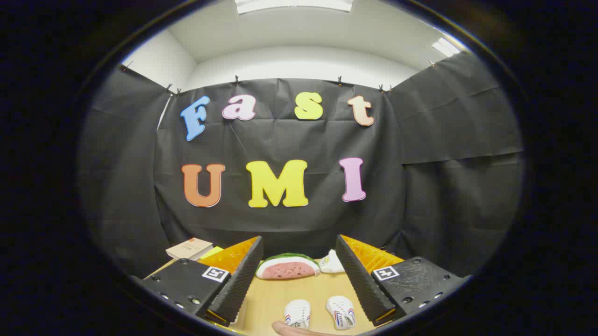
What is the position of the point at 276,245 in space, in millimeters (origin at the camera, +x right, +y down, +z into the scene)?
(-163, 507, 796)

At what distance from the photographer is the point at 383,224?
2.828ft

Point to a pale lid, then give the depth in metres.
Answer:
(189, 248), 0.511 metres

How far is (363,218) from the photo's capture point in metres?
0.89

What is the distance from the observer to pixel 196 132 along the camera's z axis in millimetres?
840

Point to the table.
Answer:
[271,298]

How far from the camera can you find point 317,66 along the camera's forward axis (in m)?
1.05

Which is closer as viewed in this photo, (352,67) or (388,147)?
(388,147)

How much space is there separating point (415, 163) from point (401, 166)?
0.12 meters

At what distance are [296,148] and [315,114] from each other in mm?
317

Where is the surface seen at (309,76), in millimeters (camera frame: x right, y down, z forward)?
(51, -918, 1014)

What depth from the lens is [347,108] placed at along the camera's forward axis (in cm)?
97.5

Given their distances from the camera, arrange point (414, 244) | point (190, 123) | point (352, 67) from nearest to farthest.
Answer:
point (414, 244), point (190, 123), point (352, 67)

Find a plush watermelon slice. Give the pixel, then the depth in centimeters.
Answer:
(287, 267), 51.7 centimeters

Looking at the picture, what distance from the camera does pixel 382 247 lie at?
2.758 ft

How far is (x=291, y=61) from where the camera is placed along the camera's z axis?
40.69 inches

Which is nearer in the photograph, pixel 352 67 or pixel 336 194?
pixel 336 194

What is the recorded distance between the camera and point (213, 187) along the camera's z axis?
2.642 feet

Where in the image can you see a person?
(285,329)

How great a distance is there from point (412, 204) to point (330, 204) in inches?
23.22

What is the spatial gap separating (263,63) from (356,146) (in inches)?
48.15
